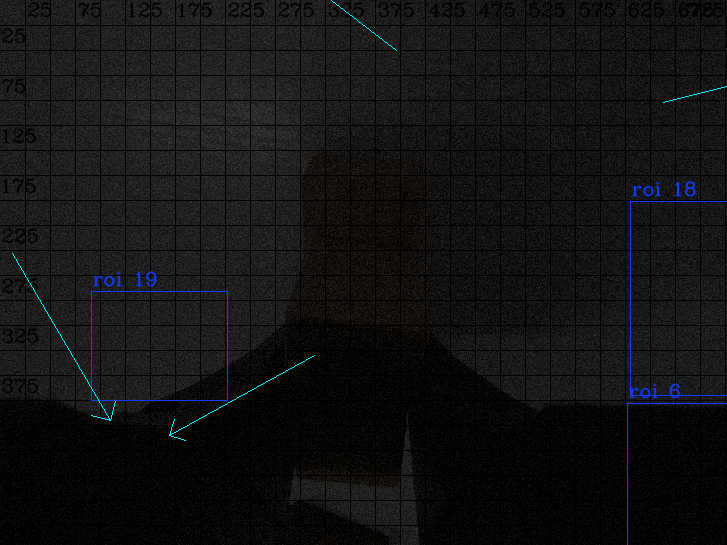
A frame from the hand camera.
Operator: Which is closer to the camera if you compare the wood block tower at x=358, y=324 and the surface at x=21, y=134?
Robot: the wood block tower at x=358, y=324
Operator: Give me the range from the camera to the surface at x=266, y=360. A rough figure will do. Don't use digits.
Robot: ten centimetres
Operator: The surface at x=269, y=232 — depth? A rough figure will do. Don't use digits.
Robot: thirteen centimetres
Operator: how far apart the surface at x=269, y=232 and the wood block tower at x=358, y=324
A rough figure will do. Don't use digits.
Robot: five centimetres
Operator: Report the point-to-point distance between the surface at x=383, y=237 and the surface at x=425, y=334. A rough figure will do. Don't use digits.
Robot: three centimetres
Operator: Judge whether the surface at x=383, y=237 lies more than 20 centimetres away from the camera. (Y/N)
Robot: N
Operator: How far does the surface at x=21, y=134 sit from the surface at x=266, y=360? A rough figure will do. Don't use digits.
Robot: nine centimetres
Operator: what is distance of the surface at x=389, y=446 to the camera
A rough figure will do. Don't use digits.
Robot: eleven centimetres
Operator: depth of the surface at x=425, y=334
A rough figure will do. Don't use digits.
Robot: nine centimetres
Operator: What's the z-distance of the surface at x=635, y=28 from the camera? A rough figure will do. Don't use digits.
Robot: nine centimetres
